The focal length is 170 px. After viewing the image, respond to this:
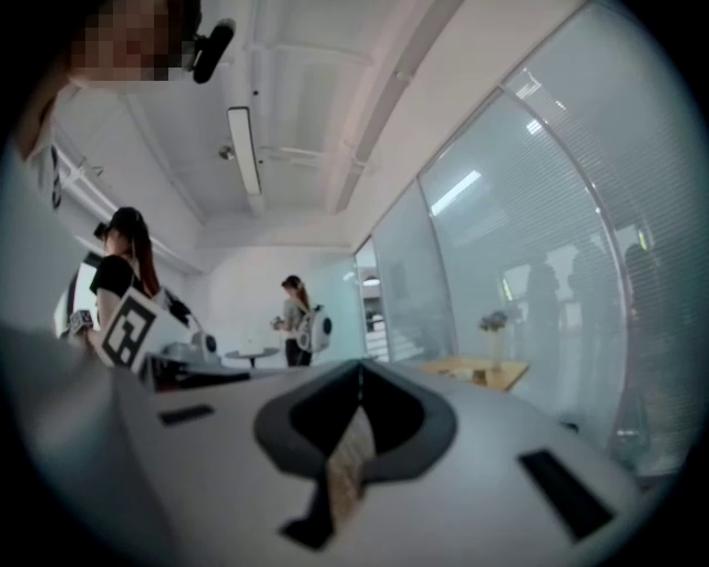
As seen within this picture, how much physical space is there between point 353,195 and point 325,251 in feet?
4.137

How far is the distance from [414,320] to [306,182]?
2.840 m

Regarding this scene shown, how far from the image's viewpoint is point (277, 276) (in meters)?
2.744

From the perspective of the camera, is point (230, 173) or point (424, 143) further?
point (230, 173)

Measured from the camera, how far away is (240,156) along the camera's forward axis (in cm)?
131.4

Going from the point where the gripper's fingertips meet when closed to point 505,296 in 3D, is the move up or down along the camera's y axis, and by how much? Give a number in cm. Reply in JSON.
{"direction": "down", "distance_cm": 5.2}

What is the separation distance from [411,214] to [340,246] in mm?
1905

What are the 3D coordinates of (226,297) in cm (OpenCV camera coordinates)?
(-219.2, 32.0, 238.1)

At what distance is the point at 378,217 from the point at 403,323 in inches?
56.61

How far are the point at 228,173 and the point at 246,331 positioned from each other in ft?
8.459

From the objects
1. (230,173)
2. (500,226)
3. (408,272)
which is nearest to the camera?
(500,226)

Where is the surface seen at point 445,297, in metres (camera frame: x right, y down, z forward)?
(0.704, 0.151, 1.223)

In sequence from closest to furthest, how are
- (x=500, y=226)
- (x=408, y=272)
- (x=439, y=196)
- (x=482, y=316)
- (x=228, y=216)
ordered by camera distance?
1. (x=500, y=226)
2. (x=482, y=316)
3. (x=439, y=196)
4. (x=408, y=272)
5. (x=228, y=216)

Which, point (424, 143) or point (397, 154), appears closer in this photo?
point (424, 143)

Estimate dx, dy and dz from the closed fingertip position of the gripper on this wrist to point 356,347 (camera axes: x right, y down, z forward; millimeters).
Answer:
(-5, 1162, 2703)

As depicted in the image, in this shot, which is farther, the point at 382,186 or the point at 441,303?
the point at 382,186

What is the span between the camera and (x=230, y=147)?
1327mm

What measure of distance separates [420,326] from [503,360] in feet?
2.720

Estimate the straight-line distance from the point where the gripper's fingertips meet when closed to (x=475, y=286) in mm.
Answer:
1188

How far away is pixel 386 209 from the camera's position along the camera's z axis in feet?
6.589

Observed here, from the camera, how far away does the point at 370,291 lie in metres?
3.455

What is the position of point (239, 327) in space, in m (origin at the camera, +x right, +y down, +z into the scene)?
(-1.902, 0.797, 2.331)

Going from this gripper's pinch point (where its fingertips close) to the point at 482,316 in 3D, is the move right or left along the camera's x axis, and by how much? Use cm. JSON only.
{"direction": "right", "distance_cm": 82.8}

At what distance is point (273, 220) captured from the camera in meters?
3.028

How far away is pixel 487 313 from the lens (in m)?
0.889

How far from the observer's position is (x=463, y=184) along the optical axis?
1001 mm

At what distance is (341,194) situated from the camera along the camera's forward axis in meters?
3.117
